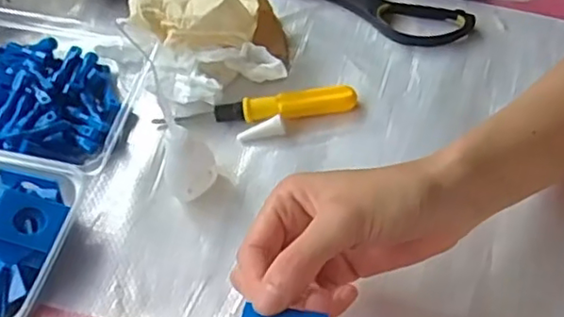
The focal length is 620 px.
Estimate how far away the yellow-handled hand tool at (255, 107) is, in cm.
44.6
